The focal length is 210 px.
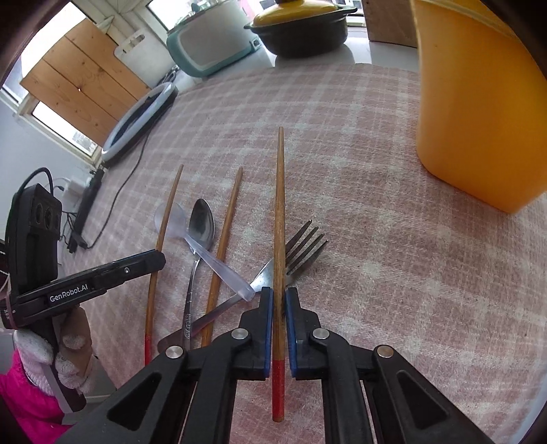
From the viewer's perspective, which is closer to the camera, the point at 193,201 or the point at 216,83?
the point at 193,201

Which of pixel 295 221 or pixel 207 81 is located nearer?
pixel 295 221

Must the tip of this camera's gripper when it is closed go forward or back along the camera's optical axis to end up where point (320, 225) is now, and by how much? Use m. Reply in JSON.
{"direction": "forward", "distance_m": 0.020}

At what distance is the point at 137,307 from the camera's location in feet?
0.631

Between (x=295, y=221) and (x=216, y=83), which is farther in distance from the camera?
(x=216, y=83)

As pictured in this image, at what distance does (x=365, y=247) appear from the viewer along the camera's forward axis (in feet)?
0.435

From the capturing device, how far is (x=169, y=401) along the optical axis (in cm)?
4.2

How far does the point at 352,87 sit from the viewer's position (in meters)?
0.184

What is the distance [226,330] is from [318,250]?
0.092 metres

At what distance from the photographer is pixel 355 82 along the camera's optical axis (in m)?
0.186

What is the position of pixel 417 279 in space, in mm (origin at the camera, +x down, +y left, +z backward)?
(28, -92, -113)

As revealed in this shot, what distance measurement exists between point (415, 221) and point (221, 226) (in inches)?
6.14

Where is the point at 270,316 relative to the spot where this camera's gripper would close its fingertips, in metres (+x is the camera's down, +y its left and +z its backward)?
(0.000, 0.003, 0.038)

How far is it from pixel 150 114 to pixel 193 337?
40.7 centimetres

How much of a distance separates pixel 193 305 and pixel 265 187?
4.73 inches

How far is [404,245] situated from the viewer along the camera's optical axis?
0.403 feet

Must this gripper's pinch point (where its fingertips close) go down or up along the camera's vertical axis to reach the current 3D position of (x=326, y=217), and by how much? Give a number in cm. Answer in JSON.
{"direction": "up", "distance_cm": 5.1}

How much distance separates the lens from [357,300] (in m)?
0.124

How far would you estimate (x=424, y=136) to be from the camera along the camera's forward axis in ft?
0.359

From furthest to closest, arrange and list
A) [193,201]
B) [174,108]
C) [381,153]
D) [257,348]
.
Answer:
1. [174,108]
2. [193,201]
3. [381,153]
4. [257,348]

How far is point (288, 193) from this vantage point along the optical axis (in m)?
0.167

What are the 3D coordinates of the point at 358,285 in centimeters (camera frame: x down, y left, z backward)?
(3.1, -5.3, -12.7)

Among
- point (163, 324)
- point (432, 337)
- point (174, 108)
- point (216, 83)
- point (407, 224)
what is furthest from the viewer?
point (174, 108)

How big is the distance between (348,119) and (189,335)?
242mm

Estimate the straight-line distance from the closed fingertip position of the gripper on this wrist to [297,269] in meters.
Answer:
0.025

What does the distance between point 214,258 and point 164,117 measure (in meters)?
0.349

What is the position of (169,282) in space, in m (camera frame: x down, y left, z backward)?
(0.044, 0.104, -0.184)
